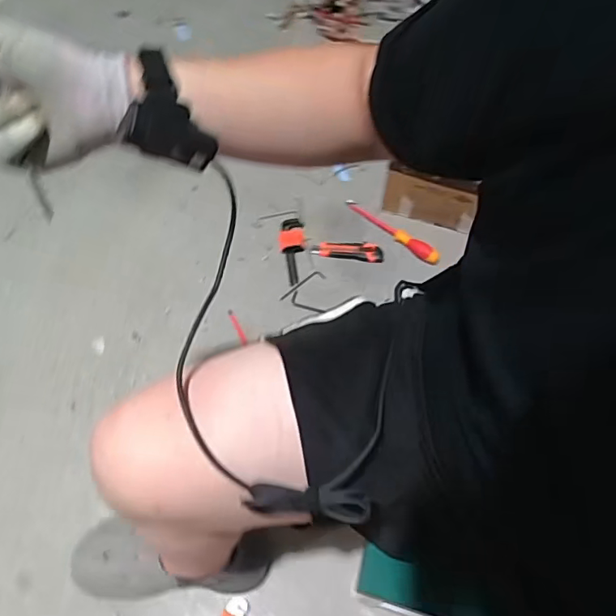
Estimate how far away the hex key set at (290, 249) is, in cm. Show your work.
Edges: (290, 218), (296, 284)
True span parallel to the image plane ≈ 15.0 cm
Span in pixels = √((296 - 290)² + (284 - 218)²) = 66 px
Focal length ≈ 520 px
Distance from the camera = focal length · true span / span in pixels = 520 · 15.0 / 66 = 118.2 cm
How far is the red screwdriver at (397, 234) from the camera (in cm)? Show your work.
Edges: (347, 200), (438, 261)
True span parallel to the image plane ≈ 25.1 cm
Span in pixels = √((438 - 347)² + (261 - 200)²) = 110 px
Distance from the camera = focal length · true span / span in pixels = 520 · 25.1 / 110 = 118.7 cm
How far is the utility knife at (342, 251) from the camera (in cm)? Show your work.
Edges: (310, 247), (384, 257)
True span parallel to the image plane ≈ 16.7 cm
Span in pixels = √((384 - 310)² + (257 - 247)²) = 75 px
Distance from the camera = focal length · true span / span in pixels = 520 · 16.7 / 75 = 115.8 cm
